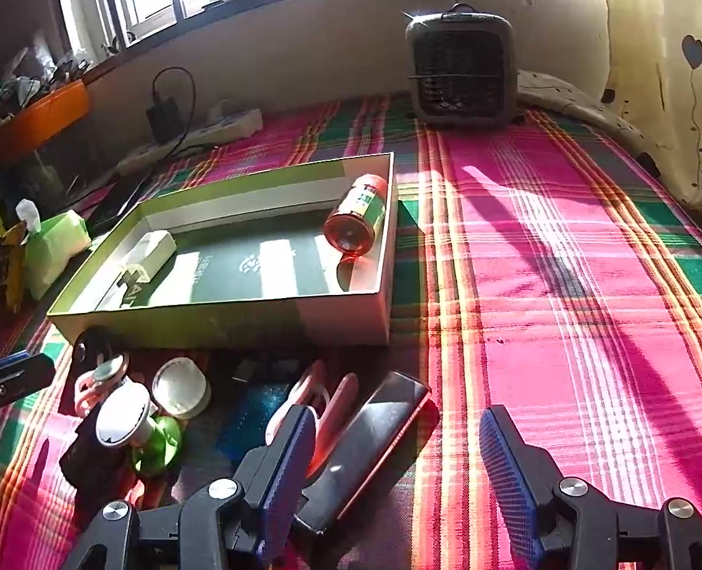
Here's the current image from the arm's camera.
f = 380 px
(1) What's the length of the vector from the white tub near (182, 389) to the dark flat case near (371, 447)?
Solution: Approximately 9.5 centimeters.
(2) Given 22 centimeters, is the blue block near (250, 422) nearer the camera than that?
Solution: Yes.
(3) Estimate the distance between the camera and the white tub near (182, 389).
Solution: Approximately 16.6 centimeters.
